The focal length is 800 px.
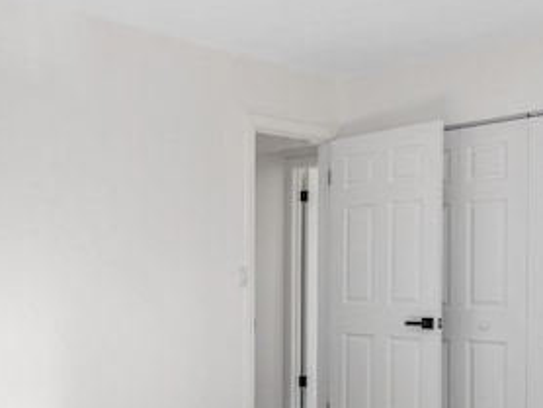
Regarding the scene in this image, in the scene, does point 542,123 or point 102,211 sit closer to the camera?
point 102,211

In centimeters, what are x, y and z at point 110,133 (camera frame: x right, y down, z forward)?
(-81, -36, 400)

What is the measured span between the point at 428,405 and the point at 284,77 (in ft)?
7.00

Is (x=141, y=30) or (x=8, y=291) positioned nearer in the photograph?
(x=8, y=291)

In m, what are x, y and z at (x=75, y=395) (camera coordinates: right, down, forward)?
(-0.94, 0.92, 3.72)

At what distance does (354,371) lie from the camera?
203 inches

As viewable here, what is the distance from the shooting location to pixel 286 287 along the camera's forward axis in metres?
6.61

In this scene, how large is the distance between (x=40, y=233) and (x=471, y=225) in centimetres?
260

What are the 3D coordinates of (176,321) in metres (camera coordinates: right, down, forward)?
(-0.51, 0.63, 4.28)

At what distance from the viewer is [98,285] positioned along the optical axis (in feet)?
12.7

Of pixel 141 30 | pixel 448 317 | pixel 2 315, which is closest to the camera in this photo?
pixel 2 315

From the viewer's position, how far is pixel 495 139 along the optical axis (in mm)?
4917

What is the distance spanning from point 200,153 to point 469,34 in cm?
157

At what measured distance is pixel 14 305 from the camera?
3.48m

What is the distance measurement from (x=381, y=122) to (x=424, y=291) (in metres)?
1.15

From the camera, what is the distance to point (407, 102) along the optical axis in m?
5.23

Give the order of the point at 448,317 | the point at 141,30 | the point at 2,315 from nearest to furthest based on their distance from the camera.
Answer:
the point at 2,315
the point at 141,30
the point at 448,317

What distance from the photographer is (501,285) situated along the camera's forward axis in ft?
15.8

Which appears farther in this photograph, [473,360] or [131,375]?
[473,360]

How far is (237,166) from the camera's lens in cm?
469

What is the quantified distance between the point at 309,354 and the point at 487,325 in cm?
211

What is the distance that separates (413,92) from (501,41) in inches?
24.1

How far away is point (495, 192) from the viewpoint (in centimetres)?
490
